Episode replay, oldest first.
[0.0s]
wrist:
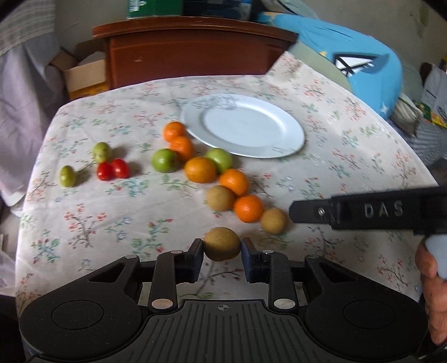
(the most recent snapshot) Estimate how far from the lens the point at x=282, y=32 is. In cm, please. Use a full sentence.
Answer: The point at x=282, y=32 sits 39.6 cm from the camera.
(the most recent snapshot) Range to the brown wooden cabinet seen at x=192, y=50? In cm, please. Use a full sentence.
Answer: Along the camera's viewing axis, the brown wooden cabinet seen at x=192, y=50 is 38.9 cm out.
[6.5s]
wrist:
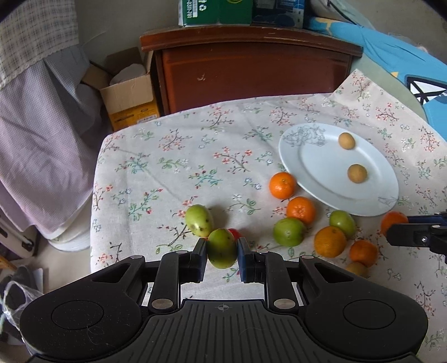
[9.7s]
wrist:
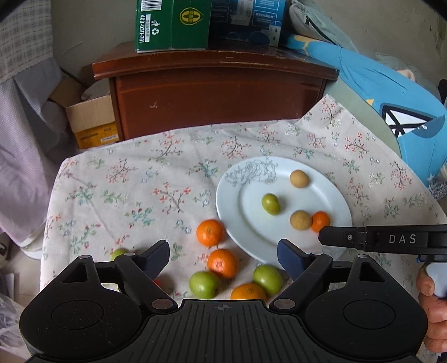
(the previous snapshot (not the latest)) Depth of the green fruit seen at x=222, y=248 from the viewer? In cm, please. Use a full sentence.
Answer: The z-distance from the camera to the green fruit seen at x=222, y=248 is 14.2 cm.
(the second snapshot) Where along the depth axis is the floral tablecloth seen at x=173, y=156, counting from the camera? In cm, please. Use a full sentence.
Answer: The floral tablecloth seen at x=173, y=156 appears at a camera distance of 29.8 cm.
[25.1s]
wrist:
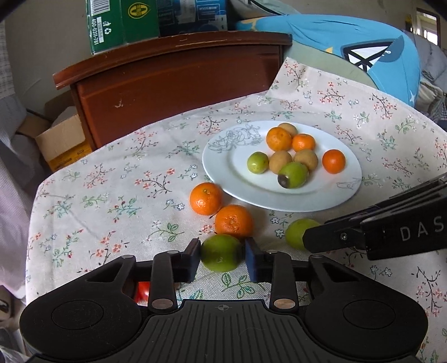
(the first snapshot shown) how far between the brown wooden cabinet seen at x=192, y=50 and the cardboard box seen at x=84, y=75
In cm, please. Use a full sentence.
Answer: A string stretched from the brown wooden cabinet seen at x=192, y=50 to the cardboard box seen at x=84, y=75 would measure 31.1 cm.
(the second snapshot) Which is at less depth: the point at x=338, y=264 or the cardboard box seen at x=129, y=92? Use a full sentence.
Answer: In the depth comparison of the point at x=338, y=264 and the cardboard box seen at x=129, y=92, the closer one is the point at x=338, y=264.
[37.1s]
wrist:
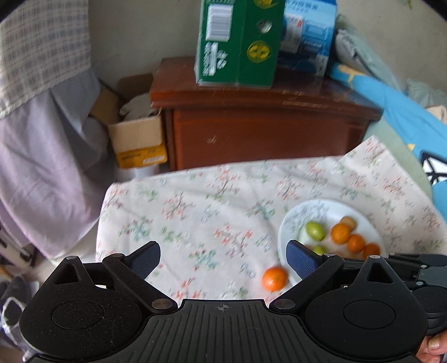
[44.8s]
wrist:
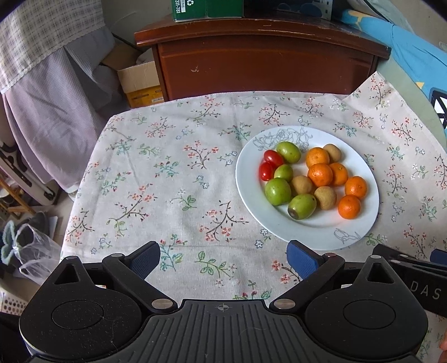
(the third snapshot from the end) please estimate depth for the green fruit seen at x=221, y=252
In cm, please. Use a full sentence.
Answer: The camera depth at the green fruit seen at x=221, y=252 is 14.3 cm.
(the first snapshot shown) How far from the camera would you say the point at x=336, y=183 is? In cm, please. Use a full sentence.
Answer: The point at x=336, y=183 lies at roughly 27.3 cm from the camera.
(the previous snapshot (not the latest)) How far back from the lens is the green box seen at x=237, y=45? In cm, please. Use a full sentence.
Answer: As far as I can tell, the green box seen at x=237, y=45 is 23.4 cm from the camera.
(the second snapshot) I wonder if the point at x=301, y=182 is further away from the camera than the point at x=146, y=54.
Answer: No
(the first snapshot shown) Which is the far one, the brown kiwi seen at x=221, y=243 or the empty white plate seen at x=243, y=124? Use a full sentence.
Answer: In terms of distance to the camera, between the brown kiwi seen at x=221, y=243 and the empty white plate seen at x=243, y=124 the larger belongs to the empty white plate.
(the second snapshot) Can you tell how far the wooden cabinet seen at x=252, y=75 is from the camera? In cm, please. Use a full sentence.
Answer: Looking through the camera, the wooden cabinet seen at x=252, y=75 is about 35.7 cm away.
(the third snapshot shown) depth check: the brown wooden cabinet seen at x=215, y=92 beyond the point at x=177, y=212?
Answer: Yes
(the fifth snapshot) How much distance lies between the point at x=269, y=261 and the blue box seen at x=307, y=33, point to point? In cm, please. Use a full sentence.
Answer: The point at x=269, y=261 and the blue box seen at x=307, y=33 sit about 55.5 cm from each other.
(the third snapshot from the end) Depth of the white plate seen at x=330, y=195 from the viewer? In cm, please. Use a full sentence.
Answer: The camera is separated from the white plate seen at x=330, y=195 by 19.4 cm.
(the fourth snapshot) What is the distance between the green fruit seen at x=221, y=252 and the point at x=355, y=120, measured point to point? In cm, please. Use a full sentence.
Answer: Taking depth into account, the green fruit seen at x=221, y=252 and the point at x=355, y=120 are 37.3 cm apart.
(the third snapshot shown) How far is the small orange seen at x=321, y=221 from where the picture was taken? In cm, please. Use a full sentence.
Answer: Looking through the camera, the small orange seen at x=321, y=221 is about 24.7 cm away.
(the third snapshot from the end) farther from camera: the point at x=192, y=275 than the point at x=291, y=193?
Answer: No
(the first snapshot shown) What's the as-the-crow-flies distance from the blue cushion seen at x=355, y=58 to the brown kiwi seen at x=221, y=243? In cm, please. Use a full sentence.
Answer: Measured in 3D, the distance from the blue cushion seen at x=355, y=58 to the brown kiwi seen at x=221, y=243 is 44.0 cm.
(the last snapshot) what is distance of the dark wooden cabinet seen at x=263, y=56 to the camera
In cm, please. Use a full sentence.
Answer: Relative to the camera, the dark wooden cabinet seen at x=263, y=56 sits at a depth of 31.2 cm.
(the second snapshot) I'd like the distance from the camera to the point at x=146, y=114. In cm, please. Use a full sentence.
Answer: Along the camera's viewing axis, the point at x=146, y=114 is 48.2 cm out.
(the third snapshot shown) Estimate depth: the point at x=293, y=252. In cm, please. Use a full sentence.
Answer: The point at x=293, y=252 lies at roughly 11.8 cm from the camera.
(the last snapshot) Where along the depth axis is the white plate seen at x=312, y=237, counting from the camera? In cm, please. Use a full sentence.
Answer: The z-distance from the camera to the white plate seen at x=312, y=237 is 21.1 cm.
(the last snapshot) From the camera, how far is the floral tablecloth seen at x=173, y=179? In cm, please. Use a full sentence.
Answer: From where the picture was taken, the floral tablecloth seen at x=173, y=179 is about 28.2 cm away.
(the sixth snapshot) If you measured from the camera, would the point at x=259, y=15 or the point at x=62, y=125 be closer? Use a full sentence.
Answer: The point at x=259, y=15 and the point at x=62, y=125 differ in depth, and the closer of them is the point at x=259, y=15.
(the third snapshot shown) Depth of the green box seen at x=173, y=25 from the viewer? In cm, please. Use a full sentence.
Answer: The distance from the camera to the green box seen at x=173, y=25 is 22.8 cm.
